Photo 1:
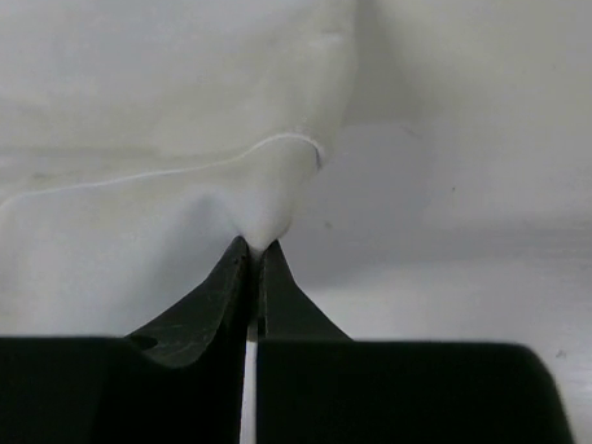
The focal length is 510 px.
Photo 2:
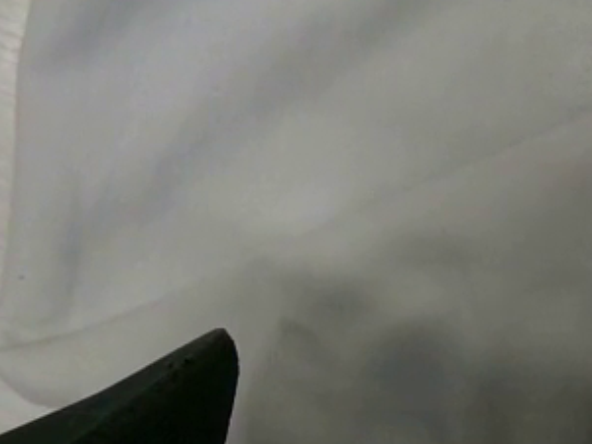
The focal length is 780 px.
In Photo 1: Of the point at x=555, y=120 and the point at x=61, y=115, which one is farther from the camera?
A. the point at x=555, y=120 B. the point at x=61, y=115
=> B
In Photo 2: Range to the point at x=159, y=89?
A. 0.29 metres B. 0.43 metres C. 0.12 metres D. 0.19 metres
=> D
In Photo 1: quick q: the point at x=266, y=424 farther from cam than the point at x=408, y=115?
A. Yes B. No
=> B
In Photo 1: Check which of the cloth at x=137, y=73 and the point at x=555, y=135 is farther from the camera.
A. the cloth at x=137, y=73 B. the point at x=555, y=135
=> A
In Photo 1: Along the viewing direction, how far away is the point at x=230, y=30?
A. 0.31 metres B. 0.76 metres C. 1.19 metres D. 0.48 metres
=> A
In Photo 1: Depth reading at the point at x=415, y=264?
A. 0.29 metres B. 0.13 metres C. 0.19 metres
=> A
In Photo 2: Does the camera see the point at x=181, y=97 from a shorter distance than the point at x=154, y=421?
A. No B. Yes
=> A
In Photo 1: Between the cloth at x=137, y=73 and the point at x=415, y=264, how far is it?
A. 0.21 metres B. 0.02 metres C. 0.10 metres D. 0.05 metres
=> A
